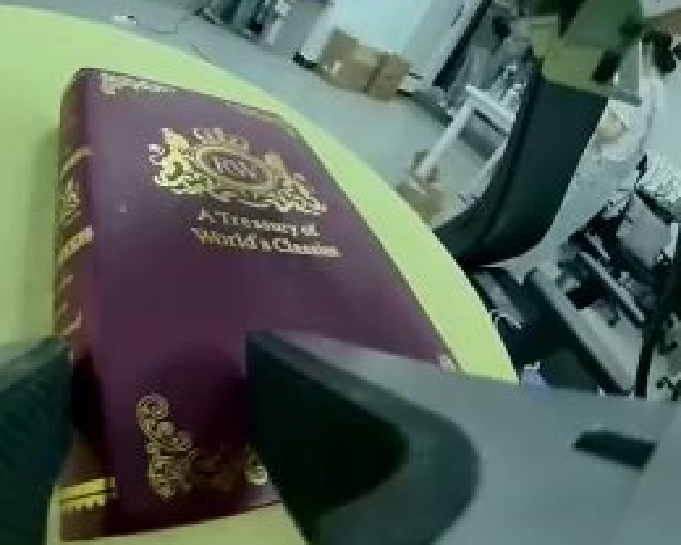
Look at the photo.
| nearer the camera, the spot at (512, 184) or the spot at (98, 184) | The spot at (98, 184) |
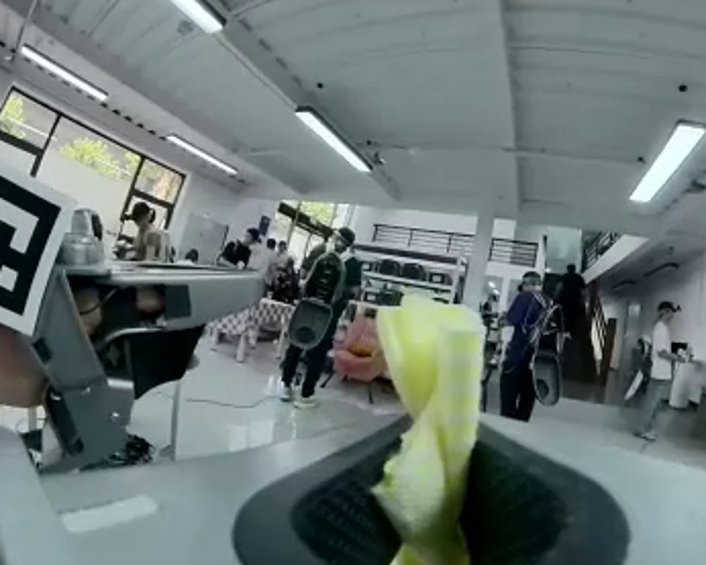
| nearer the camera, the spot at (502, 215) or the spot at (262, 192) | The spot at (502, 215) |
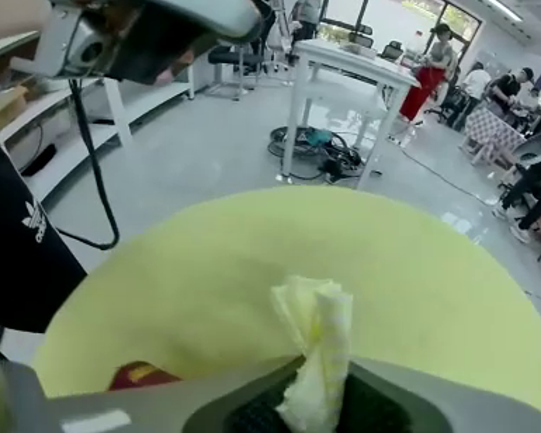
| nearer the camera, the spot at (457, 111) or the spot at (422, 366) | The spot at (422, 366) |
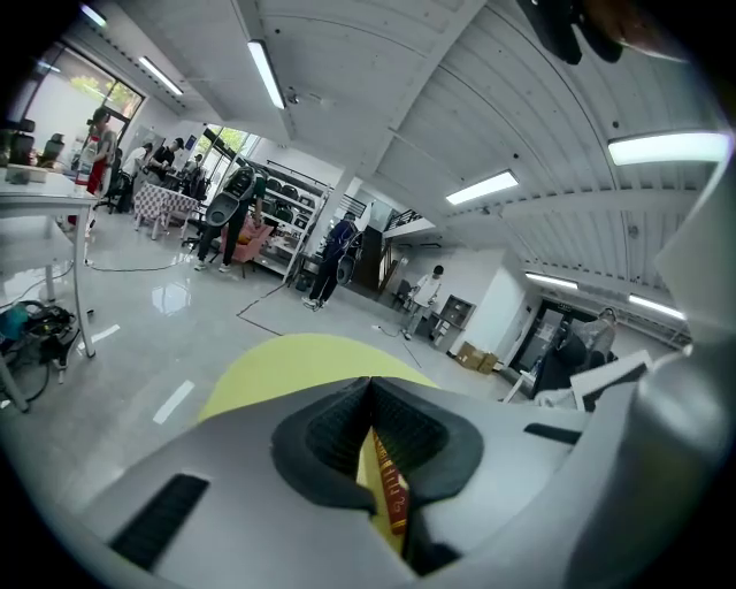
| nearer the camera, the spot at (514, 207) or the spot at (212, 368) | The spot at (212, 368) |
